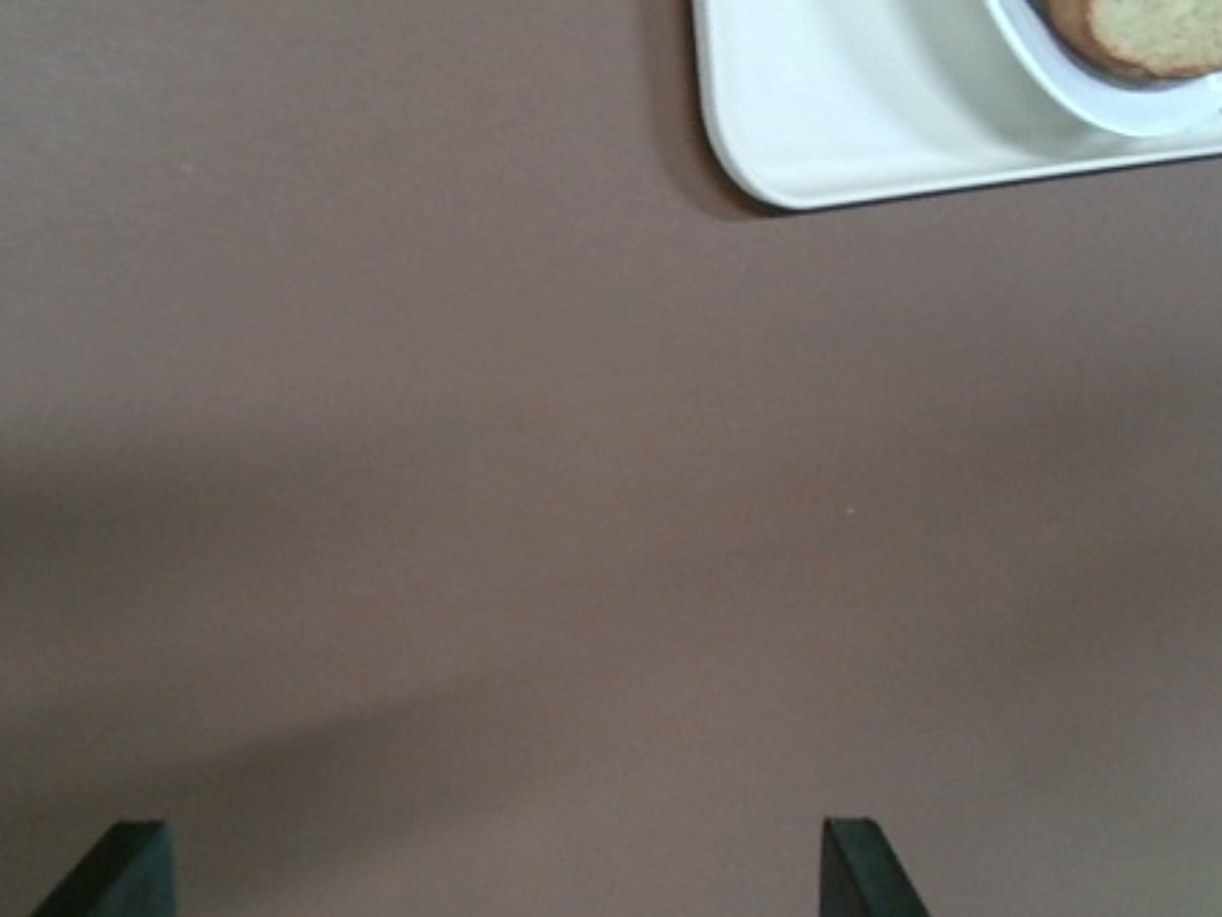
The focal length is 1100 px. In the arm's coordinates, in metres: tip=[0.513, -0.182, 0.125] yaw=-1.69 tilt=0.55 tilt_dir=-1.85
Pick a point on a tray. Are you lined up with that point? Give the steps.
Tray: at (858, 77)
Spot straight below the gripper: (263, 607)
Offset right in the image: about 0.203 m
Offset up in the image: about 0.139 m
Image right, in the arm's axes = (cos(yaw), sin(yaw)) = (cos(-1.69), sin(-1.69)) = (-0.119, -0.993)
Image up, in the arm's axes = (-sin(yaw), cos(yaw)) = (0.993, -0.119)
Move = offset right * image right + offset up * image up = 0.203 * (-0.119, -0.993) + 0.139 * (0.993, -0.119) = (0.114, -0.218) m
Target = tip + move = (0.513, -0.182) + (0.114, -0.218) = (0.627, -0.400) m
Distance to move = sqrt(0.114^2 + (-0.218)^2) = 0.246 m
Lined up (within 0.02 m)? 0.246 >= 0.02, so no
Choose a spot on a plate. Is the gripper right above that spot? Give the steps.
Plate: at (1147, 106)
Spot straight below the gripper: (263, 607)
Offset right in the image: about 0.330 m
Offset up in the image: about 0.134 m
Image right, in the arm's axes = (cos(yaw), sin(yaw)) = (cos(-1.69), sin(-1.69)) = (-0.119, -0.993)
Image up, in the arm's axes = (-sin(yaw), cos(yaw)) = (0.993, -0.119)
Move = offset right * image right + offset up * image up = 0.330 * (-0.119, -0.993) + 0.134 * (0.993, -0.119) = (0.094, -0.344) m
Target = tip + move = (0.513, -0.182) + (0.094, -0.344) = (0.607, -0.526) m
Distance to move = sqrt(0.094^2 + (-0.344)^2) = 0.357 m
Lined up (within 0.02 m)? 0.357 >= 0.02, so no
